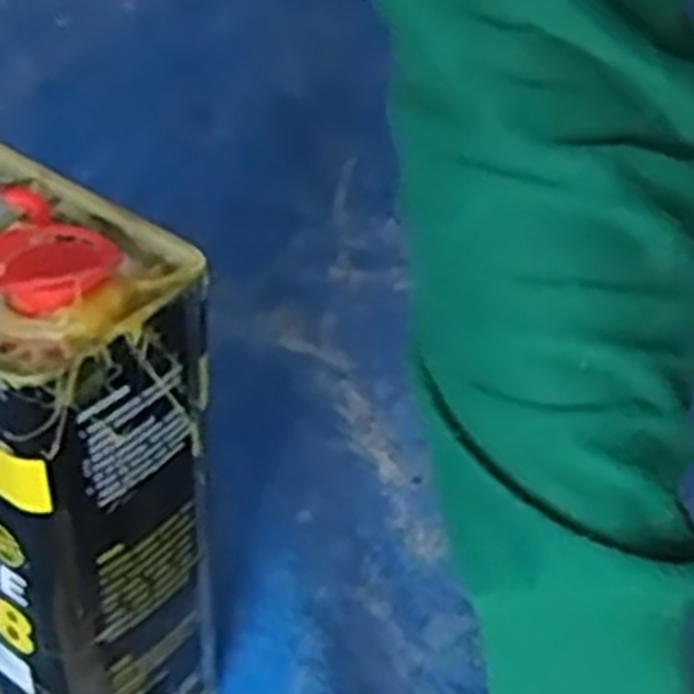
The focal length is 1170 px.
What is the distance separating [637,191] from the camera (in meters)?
0.314

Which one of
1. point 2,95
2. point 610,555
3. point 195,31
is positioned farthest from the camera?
point 195,31

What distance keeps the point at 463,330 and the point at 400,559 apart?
1.019 feet

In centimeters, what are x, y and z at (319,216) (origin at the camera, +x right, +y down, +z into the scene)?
(-2.0, -9.4, 85.3)

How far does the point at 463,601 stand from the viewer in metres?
0.592

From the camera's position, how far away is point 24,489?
0.375 m

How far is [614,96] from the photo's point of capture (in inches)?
12.65

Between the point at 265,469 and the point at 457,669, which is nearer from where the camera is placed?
the point at 457,669

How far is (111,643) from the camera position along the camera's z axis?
442 millimetres

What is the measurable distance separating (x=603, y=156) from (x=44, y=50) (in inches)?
33.22

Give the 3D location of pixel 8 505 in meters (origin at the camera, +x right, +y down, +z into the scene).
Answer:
(-0.115, 0.054, 0.387)

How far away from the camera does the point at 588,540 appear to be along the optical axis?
0.300 metres

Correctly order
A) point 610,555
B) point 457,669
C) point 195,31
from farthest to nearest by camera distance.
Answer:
point 195,31
point 457,669
point 610,555

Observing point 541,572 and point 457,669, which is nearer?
point 541,572

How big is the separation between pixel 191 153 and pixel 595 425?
0.633 meters

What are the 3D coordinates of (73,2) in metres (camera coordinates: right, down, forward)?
(-0.265, -0.333, 1.139)

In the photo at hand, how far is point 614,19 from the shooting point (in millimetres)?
300

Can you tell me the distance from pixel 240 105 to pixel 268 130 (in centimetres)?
4.6

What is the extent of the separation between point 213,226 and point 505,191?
52.7cm

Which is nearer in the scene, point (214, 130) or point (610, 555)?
point (610, 555)

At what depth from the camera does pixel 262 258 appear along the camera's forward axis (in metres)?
0.810

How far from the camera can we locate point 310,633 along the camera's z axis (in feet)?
1.810

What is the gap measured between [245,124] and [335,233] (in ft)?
0.485
